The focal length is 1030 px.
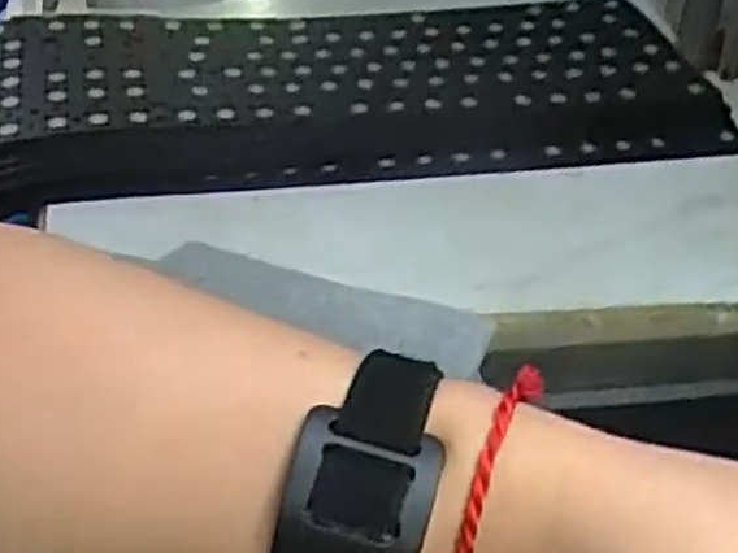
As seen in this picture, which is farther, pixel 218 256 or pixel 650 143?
pixel 650 143

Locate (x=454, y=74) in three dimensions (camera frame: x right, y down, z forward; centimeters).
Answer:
(4.6, -11.0, 56.8)

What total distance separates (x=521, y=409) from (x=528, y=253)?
0.667 feet

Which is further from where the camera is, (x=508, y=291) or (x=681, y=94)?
(x=681, y=94)

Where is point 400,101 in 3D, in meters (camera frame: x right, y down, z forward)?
(0.016, -0.091, 0.538)

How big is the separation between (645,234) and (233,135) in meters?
0.20

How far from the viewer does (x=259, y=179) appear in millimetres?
487

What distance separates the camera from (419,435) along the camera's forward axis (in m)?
0.26

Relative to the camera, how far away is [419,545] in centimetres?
25.5

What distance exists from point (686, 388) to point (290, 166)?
20.8 centimetres

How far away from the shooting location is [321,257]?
0.44 m

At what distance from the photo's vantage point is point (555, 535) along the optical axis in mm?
251

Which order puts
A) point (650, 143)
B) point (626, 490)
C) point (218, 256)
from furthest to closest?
1. point (650, 143)
2. point (218, 256)
3. point (626, 490)

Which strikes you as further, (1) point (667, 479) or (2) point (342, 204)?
(2) point (342, 204)

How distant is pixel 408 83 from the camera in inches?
21.64

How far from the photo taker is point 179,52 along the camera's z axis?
54.8 cm

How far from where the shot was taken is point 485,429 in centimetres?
26.1

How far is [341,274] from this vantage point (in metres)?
0.43

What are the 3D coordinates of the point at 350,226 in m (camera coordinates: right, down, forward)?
(-0.009, -0.023, 0.465)

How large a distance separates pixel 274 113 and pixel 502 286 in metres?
0.15

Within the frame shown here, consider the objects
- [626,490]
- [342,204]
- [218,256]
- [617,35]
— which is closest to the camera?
[626,490]

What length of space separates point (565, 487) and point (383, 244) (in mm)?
215

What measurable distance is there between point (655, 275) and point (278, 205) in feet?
0.56
